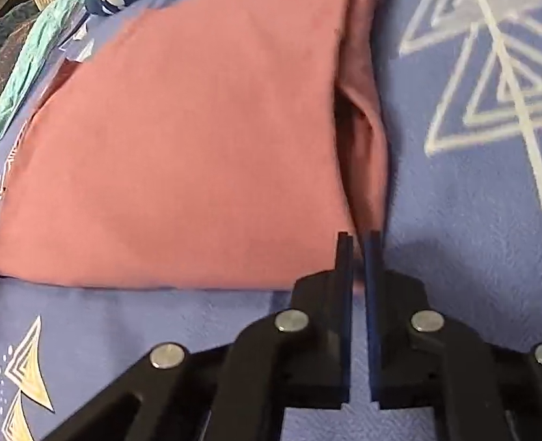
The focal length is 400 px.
Q1. Depth reading at the point at (217, 290)? I need it in m. Answer in JSON.
A1. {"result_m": 0.164}

Q2. What's the distance between the point at (352, 128) and the point at (388, 24)? I need it in m. Answer in JSON.
A2. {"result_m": 0.069}

Q3. I'm trying to tell which is farther from the camera, the point at (49, 273) or the point at (352, 128). Answer in JSON.
A3. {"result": "point at (49, 273)"}

Q4. Please tell me the depth of the point at (388, 24) as seen from the camera. I need it in m. Answer in JSON.
A4. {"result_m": 0.177}

Q5. Length of the straight line joining the point at (433, 354) and the point at (217, 290)? I need it in m. Answer in JSON.
A5. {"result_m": 0.105}

Q6. When you look at this picture and think about how far things are from the camera, which would you say is nearer, the point at (254, 183) or the point at (20, 19)? Answer in JSON.
A6. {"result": "point at (254, 183)"}

